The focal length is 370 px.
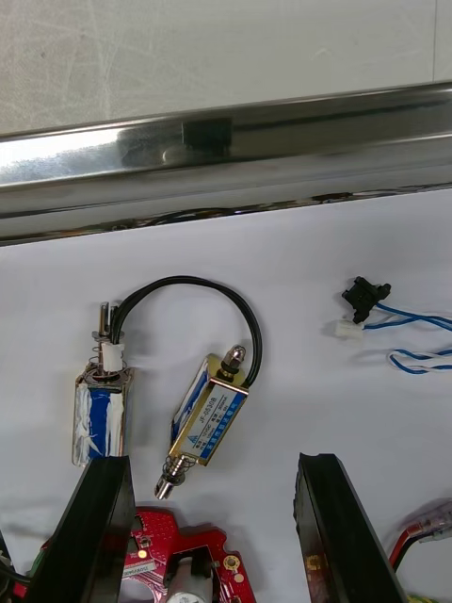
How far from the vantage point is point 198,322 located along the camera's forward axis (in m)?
0.12

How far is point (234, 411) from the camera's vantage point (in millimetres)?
112

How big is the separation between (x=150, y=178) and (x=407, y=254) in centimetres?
8.4

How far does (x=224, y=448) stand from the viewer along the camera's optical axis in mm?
132

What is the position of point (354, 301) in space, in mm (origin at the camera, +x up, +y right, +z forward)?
(-3, 44, 119)

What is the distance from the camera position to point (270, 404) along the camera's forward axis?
0.422 feet

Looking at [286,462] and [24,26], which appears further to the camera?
[286,462]

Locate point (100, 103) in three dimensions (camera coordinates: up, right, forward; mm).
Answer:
(54, -33, 105)

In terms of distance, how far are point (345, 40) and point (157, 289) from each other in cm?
9.0

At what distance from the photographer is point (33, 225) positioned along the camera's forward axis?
4.16 inches

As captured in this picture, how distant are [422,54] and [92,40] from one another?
93mm

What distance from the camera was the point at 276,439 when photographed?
13.2cm

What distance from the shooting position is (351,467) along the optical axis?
0.14 meters

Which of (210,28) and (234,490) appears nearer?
(210,28)

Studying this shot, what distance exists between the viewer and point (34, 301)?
0.382ft

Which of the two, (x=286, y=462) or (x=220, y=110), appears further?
(x=286, y=462)
